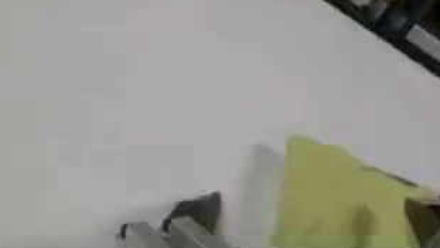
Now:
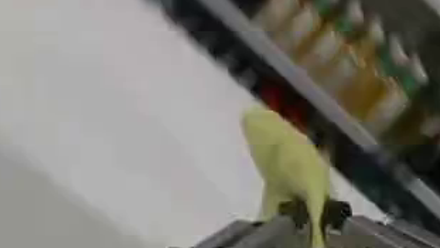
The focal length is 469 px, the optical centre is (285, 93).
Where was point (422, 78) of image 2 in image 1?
out of view
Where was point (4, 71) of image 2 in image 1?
out of view
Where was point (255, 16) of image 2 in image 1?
out of view
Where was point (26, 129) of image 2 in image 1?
out of view
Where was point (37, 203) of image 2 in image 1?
out of view
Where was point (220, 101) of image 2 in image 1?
out of view
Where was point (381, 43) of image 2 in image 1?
out of view
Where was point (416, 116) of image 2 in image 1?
out of view
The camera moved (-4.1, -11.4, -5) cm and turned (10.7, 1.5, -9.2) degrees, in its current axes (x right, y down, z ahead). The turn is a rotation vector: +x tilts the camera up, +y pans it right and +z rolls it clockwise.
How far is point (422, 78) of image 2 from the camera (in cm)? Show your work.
In image 1: out of view, so can't triangulate
Depth ≈ 115.7 cm
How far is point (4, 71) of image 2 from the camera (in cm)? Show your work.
In image 1: out of view, so can't triangulate
Depth ≈ 32.9 cm
